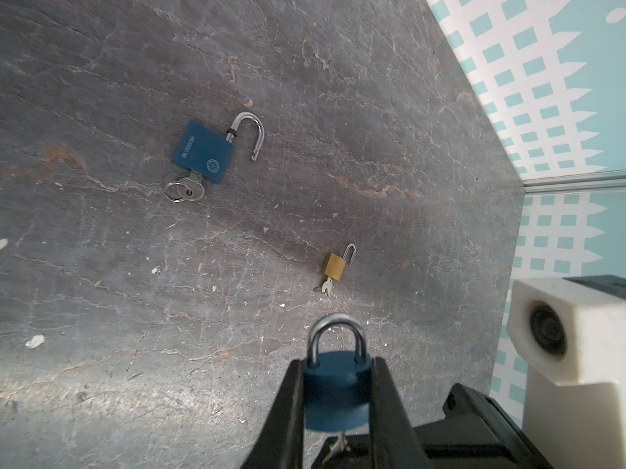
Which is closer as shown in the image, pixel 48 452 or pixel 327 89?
pixel 48 452

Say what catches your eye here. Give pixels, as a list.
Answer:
- round lock (334, 401)

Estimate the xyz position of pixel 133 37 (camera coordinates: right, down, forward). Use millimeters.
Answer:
(-132, -137, 201)

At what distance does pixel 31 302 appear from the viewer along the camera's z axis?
18.1cm

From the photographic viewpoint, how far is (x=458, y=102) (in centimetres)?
46.4

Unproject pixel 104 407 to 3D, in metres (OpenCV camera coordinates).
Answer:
(-0.147, 0.115, 0.203)

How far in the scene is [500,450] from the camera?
10.8cm

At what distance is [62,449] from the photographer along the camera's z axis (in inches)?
7.58

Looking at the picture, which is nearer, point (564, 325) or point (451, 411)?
point (564, 325)

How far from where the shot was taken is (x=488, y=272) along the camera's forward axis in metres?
0.558

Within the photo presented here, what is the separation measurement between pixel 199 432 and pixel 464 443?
220mm

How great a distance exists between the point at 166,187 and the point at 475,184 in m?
0.544

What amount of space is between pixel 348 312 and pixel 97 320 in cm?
24.0

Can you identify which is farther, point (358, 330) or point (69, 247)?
point (69, 247)

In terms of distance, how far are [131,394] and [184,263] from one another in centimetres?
9.6

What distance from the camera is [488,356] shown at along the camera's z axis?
570mm

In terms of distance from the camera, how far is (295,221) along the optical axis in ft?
0.929

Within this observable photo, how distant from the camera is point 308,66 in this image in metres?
0.283
